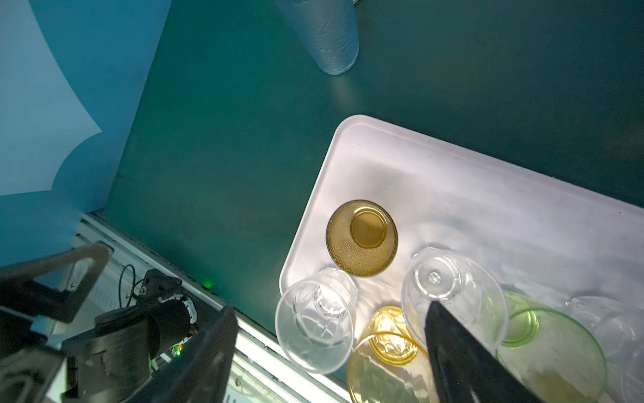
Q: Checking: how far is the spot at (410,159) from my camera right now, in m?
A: 0.298
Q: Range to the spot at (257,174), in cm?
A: 37.1
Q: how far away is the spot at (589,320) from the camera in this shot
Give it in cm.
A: 23.9
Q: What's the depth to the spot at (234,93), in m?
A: 0.389
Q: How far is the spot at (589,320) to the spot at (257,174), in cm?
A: 43.0
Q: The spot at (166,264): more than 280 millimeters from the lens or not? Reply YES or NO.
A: YES
